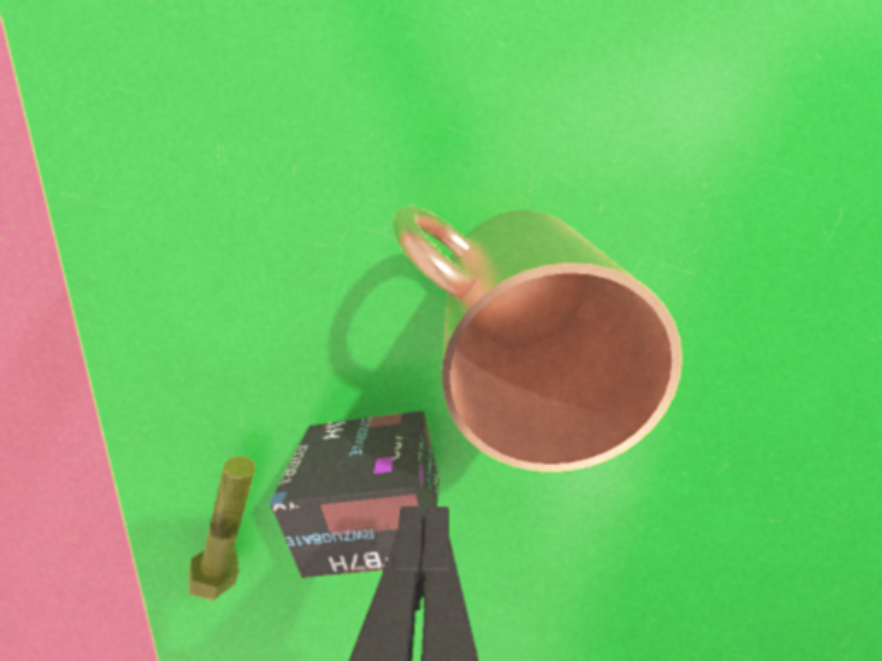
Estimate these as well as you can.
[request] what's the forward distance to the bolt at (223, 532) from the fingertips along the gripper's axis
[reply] 0.106 m
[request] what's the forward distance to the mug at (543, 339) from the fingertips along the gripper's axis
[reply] 0.120 m
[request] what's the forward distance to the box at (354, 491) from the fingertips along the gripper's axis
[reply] 0.059 m
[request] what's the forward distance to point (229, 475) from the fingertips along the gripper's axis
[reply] 0.103 m
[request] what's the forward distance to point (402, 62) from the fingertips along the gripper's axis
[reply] 0.121 m
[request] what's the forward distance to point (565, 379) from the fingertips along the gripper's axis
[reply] 0.072 m
